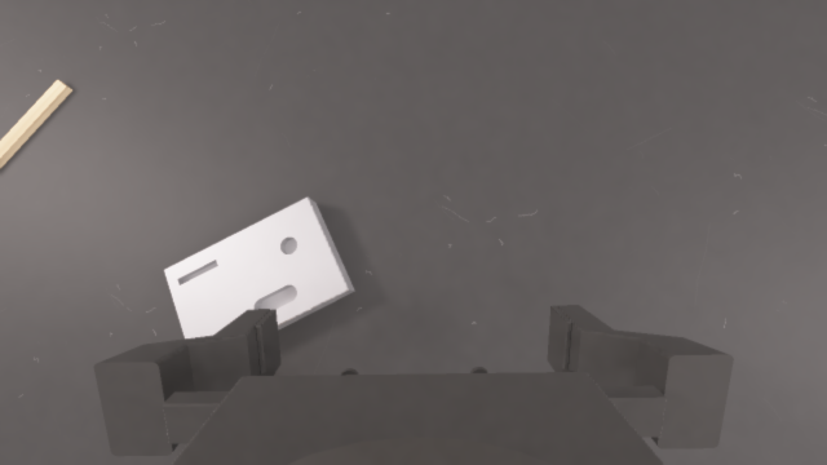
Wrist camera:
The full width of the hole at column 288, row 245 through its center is 1.0 cm.
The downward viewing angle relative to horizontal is 76 degrees.
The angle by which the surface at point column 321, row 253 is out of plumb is 90 degrees.
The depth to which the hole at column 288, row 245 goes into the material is 0.6 cm.
